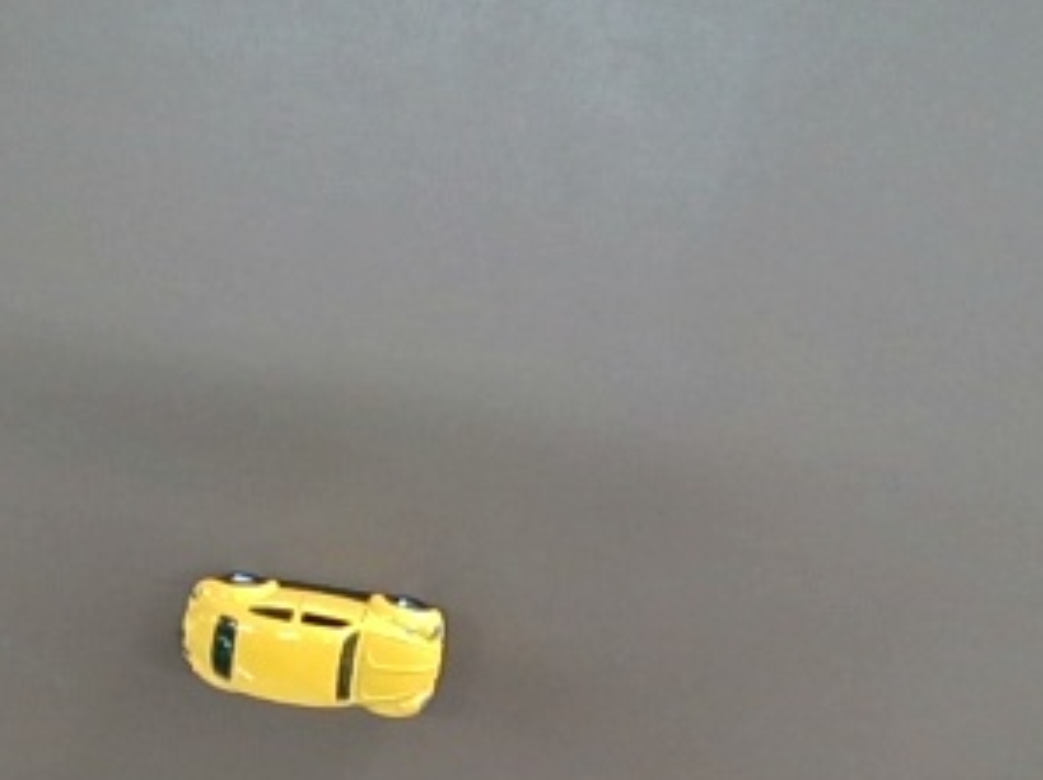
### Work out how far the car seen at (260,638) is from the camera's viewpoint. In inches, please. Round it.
21 inches

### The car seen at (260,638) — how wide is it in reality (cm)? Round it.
5 centimeters

